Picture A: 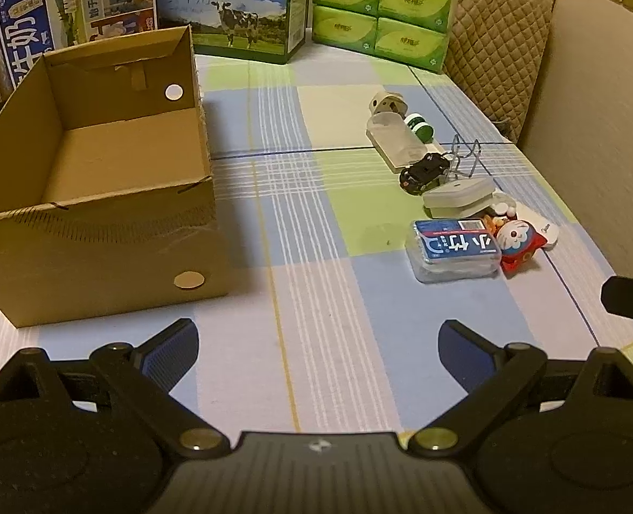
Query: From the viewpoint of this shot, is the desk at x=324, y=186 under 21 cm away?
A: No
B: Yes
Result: A: No
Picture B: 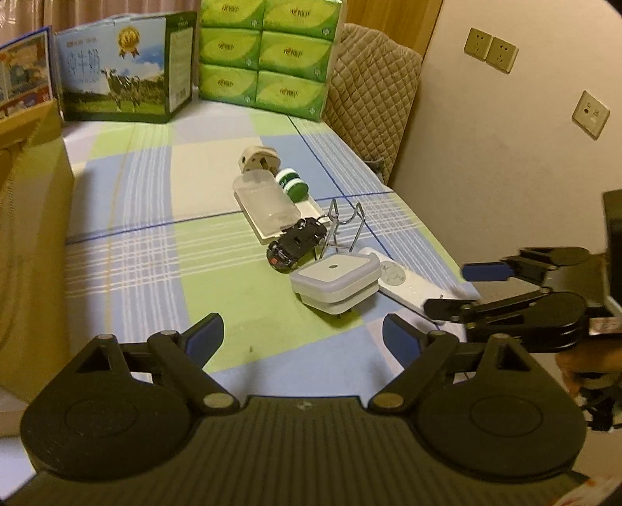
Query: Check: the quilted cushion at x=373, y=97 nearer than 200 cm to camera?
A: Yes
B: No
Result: A: Yes
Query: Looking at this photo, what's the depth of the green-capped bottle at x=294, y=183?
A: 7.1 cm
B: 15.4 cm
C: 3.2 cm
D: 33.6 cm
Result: D: 33.6 cm
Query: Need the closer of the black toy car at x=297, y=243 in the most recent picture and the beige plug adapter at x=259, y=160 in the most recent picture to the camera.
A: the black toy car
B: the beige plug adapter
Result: A: the black toy car
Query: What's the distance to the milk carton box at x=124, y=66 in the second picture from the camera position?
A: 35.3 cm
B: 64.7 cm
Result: A: 35.3 cm
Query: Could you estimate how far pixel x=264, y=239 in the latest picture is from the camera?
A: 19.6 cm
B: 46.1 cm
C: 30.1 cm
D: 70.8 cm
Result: C: 30.1 cm
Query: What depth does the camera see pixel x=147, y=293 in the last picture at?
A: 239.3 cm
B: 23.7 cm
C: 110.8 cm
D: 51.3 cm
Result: B: 23.7 cm
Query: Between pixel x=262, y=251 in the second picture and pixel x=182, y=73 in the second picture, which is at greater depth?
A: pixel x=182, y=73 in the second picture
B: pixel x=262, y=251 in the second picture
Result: A: pixel x=182, y=73 in the second picture
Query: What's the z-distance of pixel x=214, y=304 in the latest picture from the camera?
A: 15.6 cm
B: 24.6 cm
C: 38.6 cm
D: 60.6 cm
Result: B: 24.6 cm
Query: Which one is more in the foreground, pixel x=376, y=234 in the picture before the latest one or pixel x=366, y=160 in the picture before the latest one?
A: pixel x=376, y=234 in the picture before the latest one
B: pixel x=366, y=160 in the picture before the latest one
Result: A: pixel x=376, y=234 in the picture before the latest one
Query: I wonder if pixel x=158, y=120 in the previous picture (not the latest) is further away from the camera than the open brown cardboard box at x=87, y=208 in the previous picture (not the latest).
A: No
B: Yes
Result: B: Yes
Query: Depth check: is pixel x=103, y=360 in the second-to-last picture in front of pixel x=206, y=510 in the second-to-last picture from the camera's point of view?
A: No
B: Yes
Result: A: No
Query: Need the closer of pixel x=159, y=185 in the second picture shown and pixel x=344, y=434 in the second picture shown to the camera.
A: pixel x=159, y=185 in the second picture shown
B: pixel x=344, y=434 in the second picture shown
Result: B: pixel x=344, y=434 in the second picture shown
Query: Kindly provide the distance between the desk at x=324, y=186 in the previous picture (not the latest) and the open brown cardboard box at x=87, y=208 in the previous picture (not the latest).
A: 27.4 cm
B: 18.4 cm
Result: A: 27.4 cm
